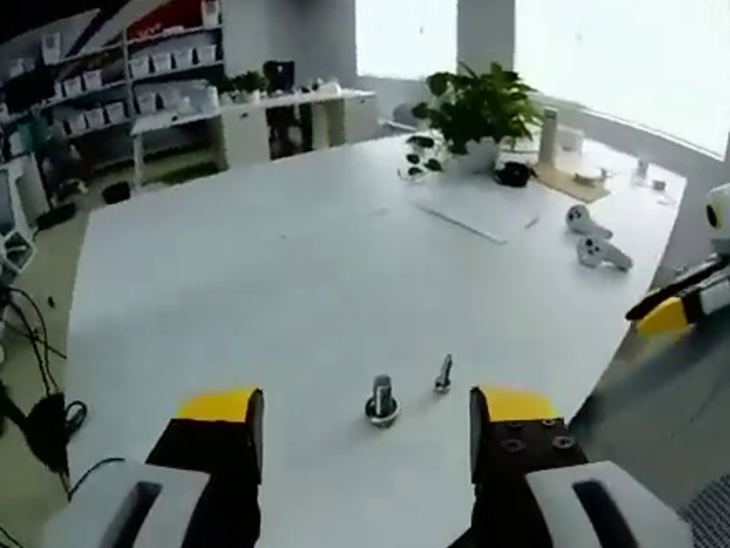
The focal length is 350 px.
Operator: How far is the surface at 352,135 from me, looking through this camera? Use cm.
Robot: About 326.8 centimetres.
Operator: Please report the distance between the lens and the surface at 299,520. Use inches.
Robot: It's 10.9 inches away.
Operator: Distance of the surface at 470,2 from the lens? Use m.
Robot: I'd say 2.261 metres.
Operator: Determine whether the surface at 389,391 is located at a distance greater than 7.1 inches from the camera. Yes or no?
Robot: Yes
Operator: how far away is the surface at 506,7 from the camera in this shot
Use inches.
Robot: 80.4 inches from the camera.
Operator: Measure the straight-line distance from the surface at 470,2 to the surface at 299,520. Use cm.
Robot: About 338.1 centimetres apart.
